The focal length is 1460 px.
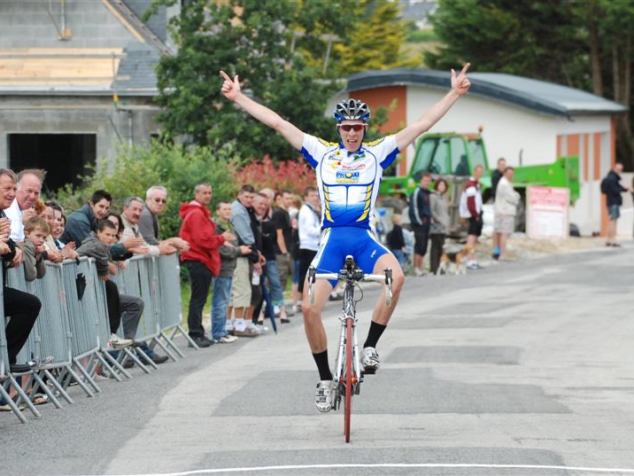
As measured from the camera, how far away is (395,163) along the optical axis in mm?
40848

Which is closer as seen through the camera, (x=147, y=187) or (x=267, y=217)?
(x=267, y=217)

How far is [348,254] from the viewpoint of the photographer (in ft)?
35.8

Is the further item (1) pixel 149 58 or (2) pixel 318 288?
(1) pixel 149 58

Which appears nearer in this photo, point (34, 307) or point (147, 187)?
point (34, 307)

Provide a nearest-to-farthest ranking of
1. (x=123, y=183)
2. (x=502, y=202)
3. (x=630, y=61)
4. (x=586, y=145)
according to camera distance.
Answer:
(x=123, y=183)
(x=502, y=202)
(x=586, y=145)
(x=630, y=61)

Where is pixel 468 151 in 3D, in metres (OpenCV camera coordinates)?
(3.75, -2.14, 35.98)

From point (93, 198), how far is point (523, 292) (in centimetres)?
1160

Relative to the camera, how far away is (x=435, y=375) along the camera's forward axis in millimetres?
14557

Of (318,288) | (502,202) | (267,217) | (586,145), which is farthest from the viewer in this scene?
(586,145)

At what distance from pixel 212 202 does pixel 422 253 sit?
177 inches

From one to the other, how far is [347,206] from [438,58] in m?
53.0

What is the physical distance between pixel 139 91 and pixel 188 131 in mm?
1812

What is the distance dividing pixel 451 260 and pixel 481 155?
8528mm

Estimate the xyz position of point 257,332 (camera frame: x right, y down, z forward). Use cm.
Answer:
(-78, 123, 1897)

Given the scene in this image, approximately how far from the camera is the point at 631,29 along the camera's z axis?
5630 cm

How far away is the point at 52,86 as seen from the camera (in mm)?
33958

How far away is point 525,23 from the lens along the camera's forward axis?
200ft

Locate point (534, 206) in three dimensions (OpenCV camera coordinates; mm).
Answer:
(5554, -792, 37229)

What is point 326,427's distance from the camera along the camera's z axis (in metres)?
11.0

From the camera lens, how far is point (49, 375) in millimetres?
12191

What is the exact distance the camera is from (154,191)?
16.9 metres

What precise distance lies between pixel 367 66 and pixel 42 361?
6582 cm
